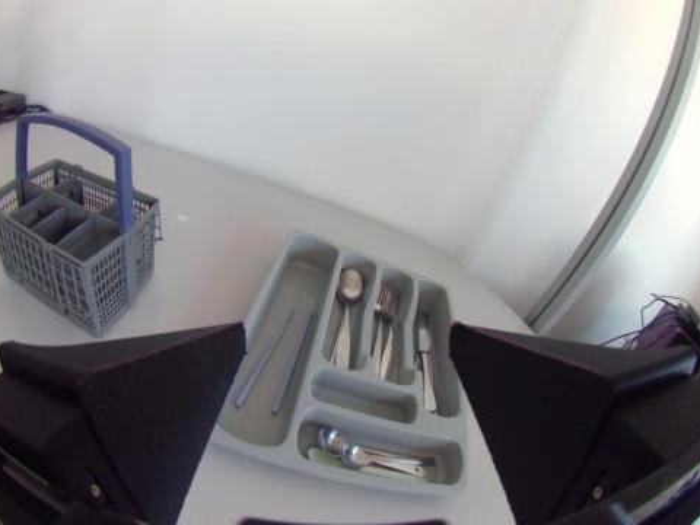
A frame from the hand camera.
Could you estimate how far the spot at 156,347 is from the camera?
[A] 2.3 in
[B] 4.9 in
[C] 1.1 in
A

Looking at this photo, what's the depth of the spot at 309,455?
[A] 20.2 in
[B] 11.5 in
B

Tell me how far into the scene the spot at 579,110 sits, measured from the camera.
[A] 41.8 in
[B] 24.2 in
B

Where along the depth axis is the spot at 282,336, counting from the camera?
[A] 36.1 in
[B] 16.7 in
B

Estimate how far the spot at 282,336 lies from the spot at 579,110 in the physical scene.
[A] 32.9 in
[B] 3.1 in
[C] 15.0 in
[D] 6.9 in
A

